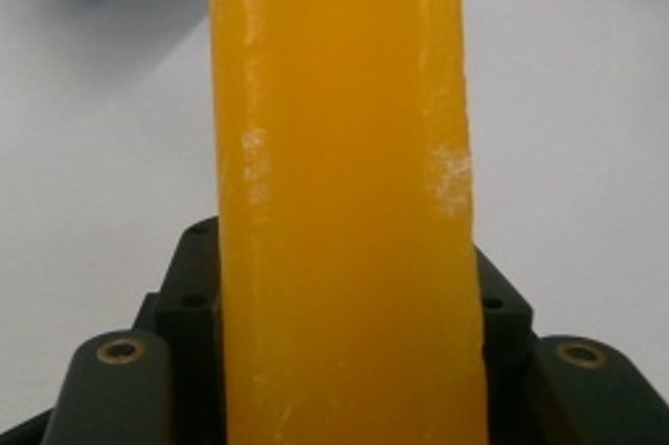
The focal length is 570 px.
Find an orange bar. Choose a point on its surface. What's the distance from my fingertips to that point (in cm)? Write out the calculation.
Where the fingertips would meet: pixel (307, 254), depth ≈ 10.8 cm
Orange bar: pixel (354, 327), depth ≈ 7.4 cm
Forward = object depth − fingertip depth = 7.4 − 10.8 = -3.4 cm
Right of the fingertips ≈ 0.5 cm
Down from the fingertips ≈ 1.1 cm
Distance = √(forward² + right² + down²) = √((-3.4)² + 0.5² + 1.1²) = 3.6 cm
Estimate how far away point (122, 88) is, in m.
0.21
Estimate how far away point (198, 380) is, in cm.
8.4
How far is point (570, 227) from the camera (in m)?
0.21
